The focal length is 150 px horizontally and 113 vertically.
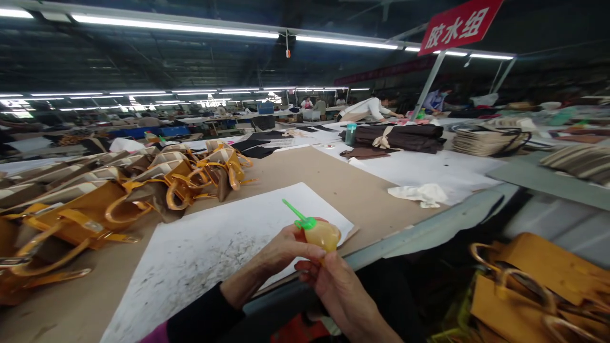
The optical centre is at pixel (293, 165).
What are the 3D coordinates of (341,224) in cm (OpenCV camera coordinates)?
(13.6, 22.1, 41.5)

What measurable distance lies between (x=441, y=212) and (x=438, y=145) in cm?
81.2

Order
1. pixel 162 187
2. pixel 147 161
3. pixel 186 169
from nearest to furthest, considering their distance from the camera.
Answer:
1. pixel 162 187
2. pixel 186 169
3. pixel 147 161

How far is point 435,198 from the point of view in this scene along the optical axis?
1.667ft

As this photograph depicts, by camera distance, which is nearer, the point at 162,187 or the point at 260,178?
the point at 162,187

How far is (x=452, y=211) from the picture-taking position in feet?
1.507

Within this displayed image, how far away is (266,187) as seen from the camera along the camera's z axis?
25.04 inches

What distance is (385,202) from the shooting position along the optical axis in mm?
502

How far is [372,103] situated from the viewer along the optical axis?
2.039 meters

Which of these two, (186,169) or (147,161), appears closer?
(186,169)

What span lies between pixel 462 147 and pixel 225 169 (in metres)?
1.382

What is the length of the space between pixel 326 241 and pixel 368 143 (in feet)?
3.621

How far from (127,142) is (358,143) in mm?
1888

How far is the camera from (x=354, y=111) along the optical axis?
215.9 centimetres

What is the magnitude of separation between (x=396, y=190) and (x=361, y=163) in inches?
12.46

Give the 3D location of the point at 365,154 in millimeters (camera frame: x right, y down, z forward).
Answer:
(470, -97, 959)

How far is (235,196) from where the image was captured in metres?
0.594

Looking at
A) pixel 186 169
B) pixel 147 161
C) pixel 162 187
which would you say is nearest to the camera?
pixel 162 187

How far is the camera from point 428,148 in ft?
3.189

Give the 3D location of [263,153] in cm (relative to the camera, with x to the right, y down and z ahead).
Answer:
(-21.1, -11.1, 105.2)

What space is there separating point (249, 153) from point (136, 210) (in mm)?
718

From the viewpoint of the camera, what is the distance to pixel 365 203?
50.5cm
